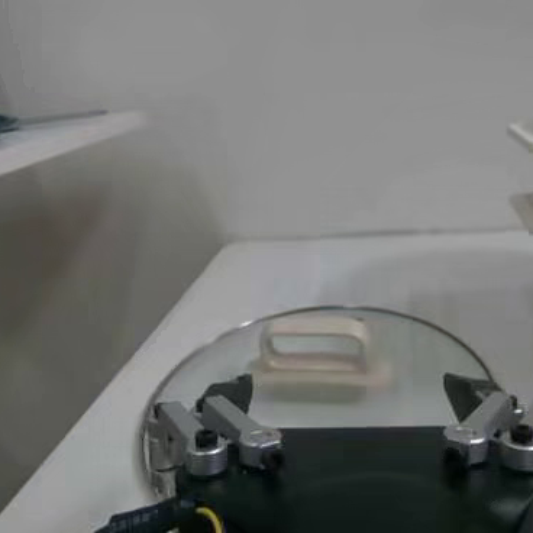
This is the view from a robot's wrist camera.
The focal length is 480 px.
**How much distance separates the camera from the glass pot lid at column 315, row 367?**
About 369 millimetres.

